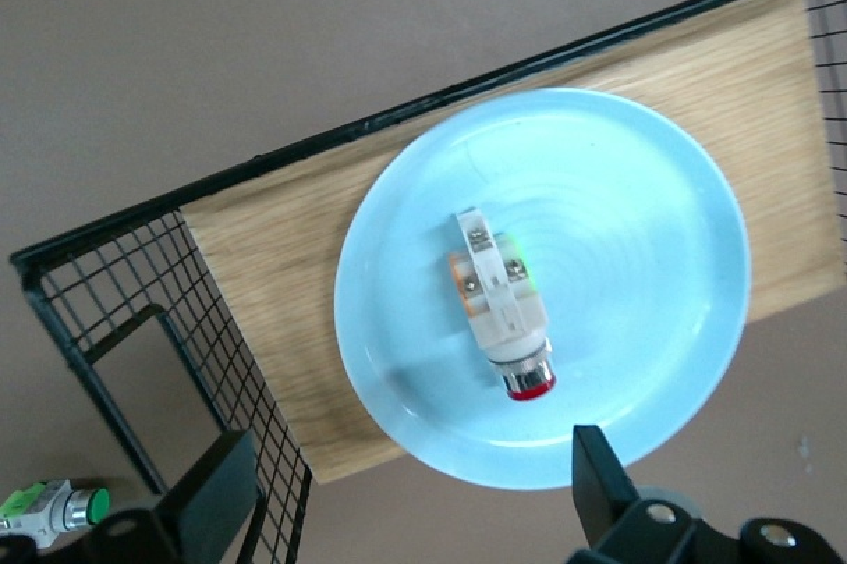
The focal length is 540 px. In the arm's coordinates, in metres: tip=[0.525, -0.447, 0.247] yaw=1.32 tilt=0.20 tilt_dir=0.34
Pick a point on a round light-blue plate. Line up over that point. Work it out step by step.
Round light-blue plate: pixel (655, 244)
Going straight down, the gripper lands at: (406, 323)
Offset right in the image ≈ 0.119 m
Offset up in the image ≈ 0.032 m
Image right, in the arm's axes = (cos(yaw), sin(yaw)) = (cos(1.32), sin(1.32)) = (0.248, 0.969)
Image up, in the arm's axes = (-sin(yaw), cos(yaw)) = (-0.969, 0.248)
Move = offset right × image right + offset up × image up = 0.119 × (0.248, 0.969) + 0.032 × (-0.969, 0.248) = (-0.001, 0.123) m
Goal = tip + move = (0.525, -0.447) + (-0.001, 0.123) = (0.524, -0.324) m
Distance to move = √((-0.001)² + 0.123²) = 0.123 m
Lined up to begin with (within 0.02 m)? 0.123 ≥ 0.02, so no
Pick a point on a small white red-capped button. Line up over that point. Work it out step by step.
Small white red-capped button: pixel (499, 308)
Going straight down, the gripper lands at: (406, 323)
Offset right in the image ≈ 0.036 m
Offset up in the image ≈ 0.020 m
Image right, in the arm's axes = (cos(yaw), sin(yaw)) = (cos(1.32), sin(1.32)) = (0.248, 0.969)
Image up, in the arm's axes = (-sin(yaw), cos(yaw)) = (-0.969, 0.248)
Move = offset right × image right + offset up × image up = 0.036 × (0.248, 0.969) + 0.020 × (-0.969, 0.248) = (-0.010, 0.040) m
Goal = tip + move = (0.525, -0.447) + (-0.010, 0.040) = (0.515, -0.407) m
Distance to move = √((-0.010)² + 0.040²) = 0.041 m
Lined up to begin with (within 0.02 m)? 0.041 ≥ 0.02, so no
